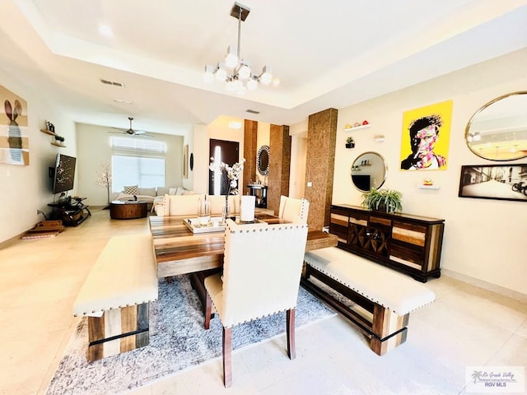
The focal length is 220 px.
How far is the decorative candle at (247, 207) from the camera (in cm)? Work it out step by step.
Edge pixels: (248, 195), (247, 222)
Real size ≈ 26.4 cm
Apparent size = sqrt((248 - 247)^2 + (222 - 195)^2) = 27 px
Distance from the camera = focal length * real size / apparent size = 220 * 26.4 / 27 = 215.1 cm
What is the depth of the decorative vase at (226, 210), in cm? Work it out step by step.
Edge pixels: (226, 194), (225, 222)
Real size ≈ 30.9 cm
Apparent size = sqrt((226 - 225)^2 + (222 - 194)^2) = 28 px
Distance from the camera = focal length * real size / apparent size = 220 * 30.9 / 28 = 242.8 cm
